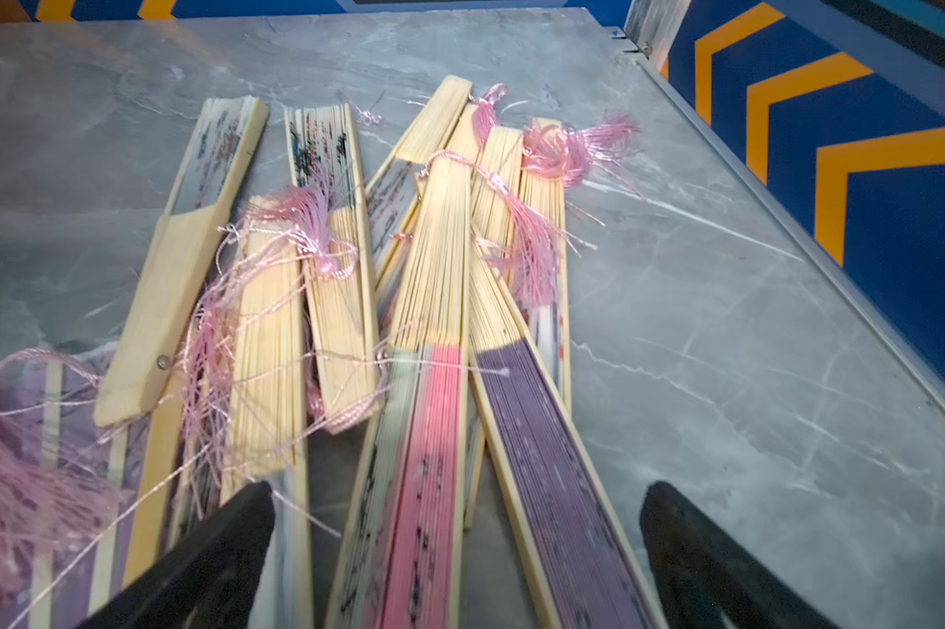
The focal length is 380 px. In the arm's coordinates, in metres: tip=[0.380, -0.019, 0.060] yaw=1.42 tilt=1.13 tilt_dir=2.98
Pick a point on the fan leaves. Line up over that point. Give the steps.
Fan leaves: pixel (313, 149)
Where the gripper would land: (459, 520)
Error right in the image ≈ -0.089 m
Error up in the image ≈ 0.182 m
Image right, in the arm's axes = (cos(yaw), sin(yaw)) = (cos(1.42), sin(1.42)) = (0.150, 0.989)
Image up, in the arm's axes = (-sin(yaw), cos(yaw)) = (-0.989, 0.150)
Move = error right × image right + error up × image up = -0.089 × (0.150, 0.989) + 0.182 × (-0.989, 0.150) = (-0.193, -0.061) m
New position = tip + move = (0.380, -0.019) + (-0.193, -0.061) = (0.187, -0.080) m
Distance to move = √((-0.193)² + (-0.061)²) = 0.202 m
Lined up before the move (within 0.02 m)? 0.202 ≥ 0.02, so no
